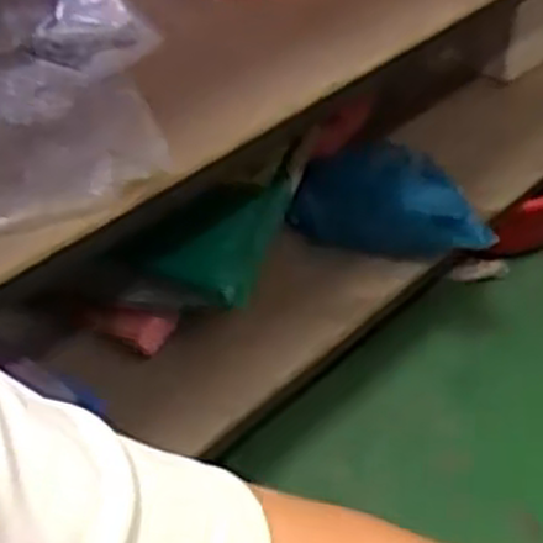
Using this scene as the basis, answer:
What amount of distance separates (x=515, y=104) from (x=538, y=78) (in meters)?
0.08

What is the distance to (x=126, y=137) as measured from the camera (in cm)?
85.8

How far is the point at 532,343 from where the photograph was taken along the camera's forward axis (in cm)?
150.4

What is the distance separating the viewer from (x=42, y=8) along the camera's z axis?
1066mm

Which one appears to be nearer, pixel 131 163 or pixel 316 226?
pixel 131 163

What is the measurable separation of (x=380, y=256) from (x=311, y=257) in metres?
0.10

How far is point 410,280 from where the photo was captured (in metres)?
1.28

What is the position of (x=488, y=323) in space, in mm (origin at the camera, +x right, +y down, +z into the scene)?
(347, 84, 1540)

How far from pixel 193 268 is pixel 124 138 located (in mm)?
344

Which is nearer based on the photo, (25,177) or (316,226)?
(25,177)

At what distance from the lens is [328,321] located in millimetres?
1255

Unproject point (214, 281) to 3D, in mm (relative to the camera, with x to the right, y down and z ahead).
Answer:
(-66, 11, 1178)

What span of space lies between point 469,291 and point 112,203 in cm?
88.4

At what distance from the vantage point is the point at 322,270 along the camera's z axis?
1.27 metres

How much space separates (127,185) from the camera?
2.731ft

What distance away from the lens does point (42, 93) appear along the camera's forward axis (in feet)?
3.13

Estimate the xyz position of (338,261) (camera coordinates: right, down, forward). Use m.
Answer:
(0.089, -0.014, 1.275)

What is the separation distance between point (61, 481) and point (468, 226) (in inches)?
39.25

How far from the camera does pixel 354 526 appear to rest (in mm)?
349

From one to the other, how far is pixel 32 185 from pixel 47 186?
0.64 inches
